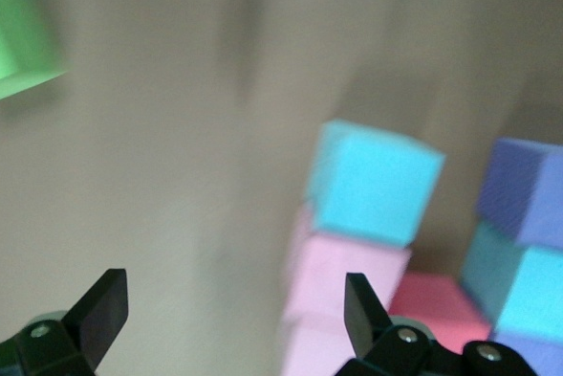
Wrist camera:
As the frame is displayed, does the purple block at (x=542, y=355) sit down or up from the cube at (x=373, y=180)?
down
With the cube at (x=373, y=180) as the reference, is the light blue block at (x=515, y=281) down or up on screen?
down
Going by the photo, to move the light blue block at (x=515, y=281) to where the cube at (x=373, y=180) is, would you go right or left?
left
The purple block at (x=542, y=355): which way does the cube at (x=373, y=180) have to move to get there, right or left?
right
